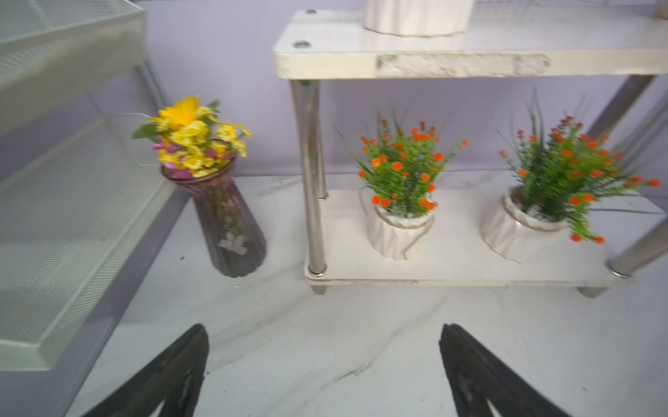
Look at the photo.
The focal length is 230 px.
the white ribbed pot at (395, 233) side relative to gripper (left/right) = right
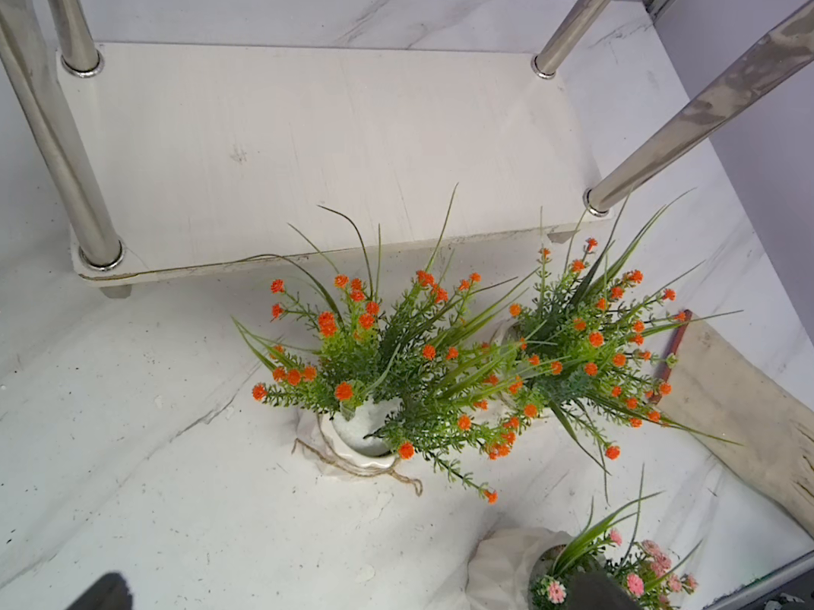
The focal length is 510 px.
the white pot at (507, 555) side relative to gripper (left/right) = right
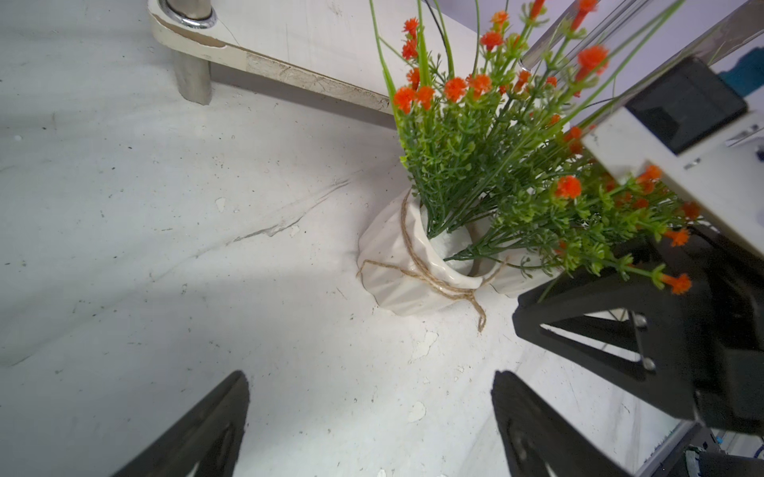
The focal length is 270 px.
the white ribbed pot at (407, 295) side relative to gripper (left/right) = right
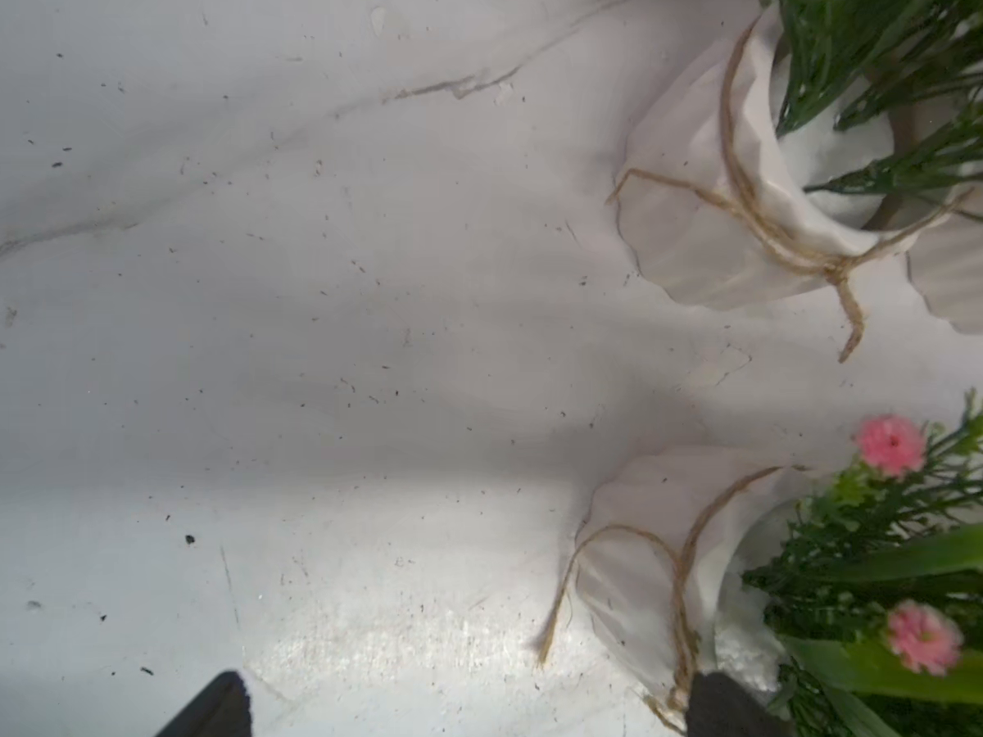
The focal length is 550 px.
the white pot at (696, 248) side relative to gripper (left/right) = right
